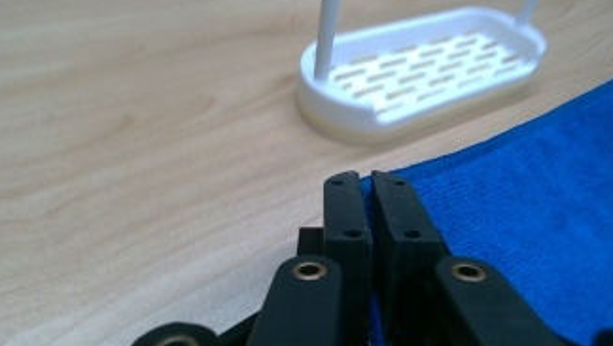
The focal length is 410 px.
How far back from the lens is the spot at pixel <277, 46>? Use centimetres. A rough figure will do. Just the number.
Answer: 27
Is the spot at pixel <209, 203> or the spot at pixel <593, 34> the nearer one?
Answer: spot at pixel <209, 203>
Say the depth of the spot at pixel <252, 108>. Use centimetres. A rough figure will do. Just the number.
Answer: 23
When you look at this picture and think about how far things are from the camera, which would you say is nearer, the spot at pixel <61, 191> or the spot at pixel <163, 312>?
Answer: spot at pixel <163, 312>
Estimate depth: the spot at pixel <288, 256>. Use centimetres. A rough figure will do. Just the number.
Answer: 17
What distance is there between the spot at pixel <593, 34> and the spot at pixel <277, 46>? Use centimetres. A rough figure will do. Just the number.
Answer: 27
